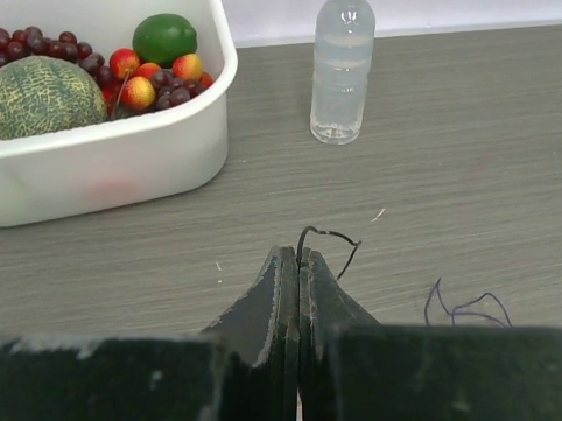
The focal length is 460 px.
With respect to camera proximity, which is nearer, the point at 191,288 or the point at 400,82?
the point at 191,288

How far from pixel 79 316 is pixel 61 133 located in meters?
0.18

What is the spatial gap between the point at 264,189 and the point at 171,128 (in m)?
0.15

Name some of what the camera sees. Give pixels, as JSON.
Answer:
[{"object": "black cable", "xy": [335, 233]}]

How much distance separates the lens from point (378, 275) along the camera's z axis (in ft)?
1.54

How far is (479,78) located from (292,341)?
0.67 metres

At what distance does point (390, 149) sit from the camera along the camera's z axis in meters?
0.57

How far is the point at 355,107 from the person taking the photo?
0.53 metres

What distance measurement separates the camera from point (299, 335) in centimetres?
8.0

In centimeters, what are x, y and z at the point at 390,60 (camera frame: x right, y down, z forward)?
(16.2, -22.3, 66.7)

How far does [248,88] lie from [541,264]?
0.43 meters

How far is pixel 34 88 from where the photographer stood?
1.529ft

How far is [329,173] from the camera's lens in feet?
1.79

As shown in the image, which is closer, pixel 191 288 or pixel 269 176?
pixel 191 288

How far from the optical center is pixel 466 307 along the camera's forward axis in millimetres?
446

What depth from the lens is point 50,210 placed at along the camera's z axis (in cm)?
49.0

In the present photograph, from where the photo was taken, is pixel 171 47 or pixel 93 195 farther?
pixel 171 47

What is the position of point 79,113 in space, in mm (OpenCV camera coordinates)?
(-210, -101, 487)
